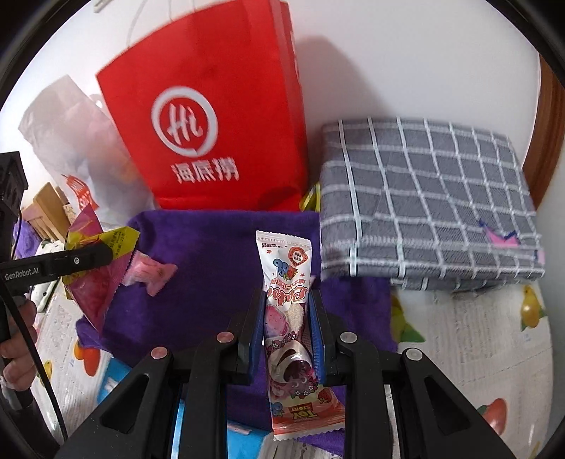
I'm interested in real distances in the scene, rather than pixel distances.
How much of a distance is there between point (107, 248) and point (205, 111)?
0.157 metres

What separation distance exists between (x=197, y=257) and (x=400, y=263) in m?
0.232

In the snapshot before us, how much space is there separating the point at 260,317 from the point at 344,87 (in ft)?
1.002

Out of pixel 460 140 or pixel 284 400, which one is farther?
pixel 460 140

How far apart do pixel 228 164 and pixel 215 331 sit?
0.176m

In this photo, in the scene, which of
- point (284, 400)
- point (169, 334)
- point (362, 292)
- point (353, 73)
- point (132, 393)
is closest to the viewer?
point (132, 393)

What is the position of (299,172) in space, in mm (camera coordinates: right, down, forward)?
(14, -75, 234)

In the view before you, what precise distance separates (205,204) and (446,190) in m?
0.313

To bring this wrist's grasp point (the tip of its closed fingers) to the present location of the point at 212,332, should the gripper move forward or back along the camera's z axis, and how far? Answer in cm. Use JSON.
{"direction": "forward", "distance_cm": 6.6}

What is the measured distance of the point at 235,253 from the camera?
0.258 meters

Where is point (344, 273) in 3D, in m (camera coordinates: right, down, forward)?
(0.047, 0.028, 0.174)

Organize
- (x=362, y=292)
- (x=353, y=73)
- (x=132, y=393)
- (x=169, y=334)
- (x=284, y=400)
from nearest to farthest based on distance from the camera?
(x=132, y=393) < (x=284, y=400) < (x=362, y=292) < (x=169, y=334) < (x=353, y=73)

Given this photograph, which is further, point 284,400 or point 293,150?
point 293,150

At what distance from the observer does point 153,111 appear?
173 millimetres

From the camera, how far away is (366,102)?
0.252 metres

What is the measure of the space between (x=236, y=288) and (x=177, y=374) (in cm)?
16.8

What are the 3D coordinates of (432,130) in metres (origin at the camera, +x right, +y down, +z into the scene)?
(0.206, -0.156, 0.229)

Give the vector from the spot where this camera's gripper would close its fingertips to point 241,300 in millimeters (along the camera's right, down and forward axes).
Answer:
(-48, 26, 86)

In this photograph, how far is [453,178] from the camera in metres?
0.214

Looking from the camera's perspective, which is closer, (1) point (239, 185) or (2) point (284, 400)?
(2) point (284, 400)

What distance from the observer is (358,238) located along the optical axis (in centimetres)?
18.1

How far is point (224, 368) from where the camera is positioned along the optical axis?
0.063 metres

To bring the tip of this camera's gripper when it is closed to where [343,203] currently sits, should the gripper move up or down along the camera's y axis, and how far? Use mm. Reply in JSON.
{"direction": "up", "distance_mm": 72}

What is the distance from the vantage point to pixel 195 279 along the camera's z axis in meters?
0.241

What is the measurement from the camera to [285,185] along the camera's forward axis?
0.238 m

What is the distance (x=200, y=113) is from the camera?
6.94 inches

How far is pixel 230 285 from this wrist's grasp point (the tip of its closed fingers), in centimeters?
12.0
